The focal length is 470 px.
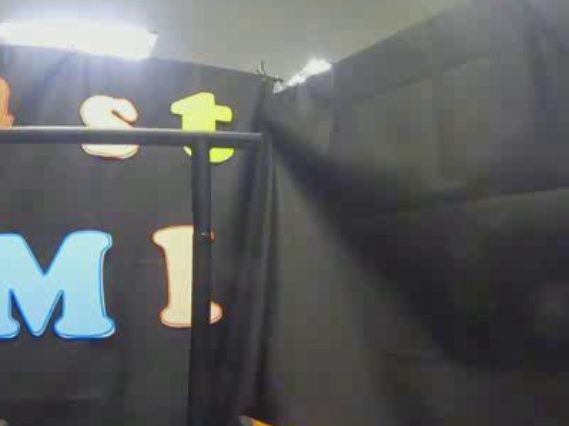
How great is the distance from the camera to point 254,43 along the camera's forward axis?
309.4cm

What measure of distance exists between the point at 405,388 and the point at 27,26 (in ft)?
9.451

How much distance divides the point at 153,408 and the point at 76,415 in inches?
8.01

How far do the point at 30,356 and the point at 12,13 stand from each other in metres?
2.514

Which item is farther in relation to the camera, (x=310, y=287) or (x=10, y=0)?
(x=10, y=0)

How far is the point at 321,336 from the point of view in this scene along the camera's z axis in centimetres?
108.2

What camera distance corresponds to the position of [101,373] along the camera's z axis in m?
1.017

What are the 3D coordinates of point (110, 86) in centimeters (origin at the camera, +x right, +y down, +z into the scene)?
(-51.5, -45.8, 129.6)

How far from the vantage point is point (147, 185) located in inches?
48.26

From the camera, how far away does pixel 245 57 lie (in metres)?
3.254

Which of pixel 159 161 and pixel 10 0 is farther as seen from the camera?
pixel 10 0

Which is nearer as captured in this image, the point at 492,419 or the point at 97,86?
the point at 492,419

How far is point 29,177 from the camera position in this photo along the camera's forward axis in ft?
3.507

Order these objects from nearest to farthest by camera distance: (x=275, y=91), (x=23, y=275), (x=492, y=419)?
(x=492, y=419) → (x=23, y=275) → (x=275, y=91)

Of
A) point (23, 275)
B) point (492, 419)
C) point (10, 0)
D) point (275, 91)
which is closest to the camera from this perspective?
point (492, 419)

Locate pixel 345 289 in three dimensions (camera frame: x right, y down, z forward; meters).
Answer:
(0.156, 0.205, 1.094)

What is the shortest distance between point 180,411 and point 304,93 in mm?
1109

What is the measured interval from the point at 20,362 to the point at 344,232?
2.918 feet

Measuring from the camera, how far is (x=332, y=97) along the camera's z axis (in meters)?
1.301

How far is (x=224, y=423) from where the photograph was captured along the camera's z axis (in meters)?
1.111

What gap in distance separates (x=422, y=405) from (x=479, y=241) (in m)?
0.384

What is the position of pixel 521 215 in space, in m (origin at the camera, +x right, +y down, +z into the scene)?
(0.477, 0.000, 0.818)

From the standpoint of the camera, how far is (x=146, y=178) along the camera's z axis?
1.231m
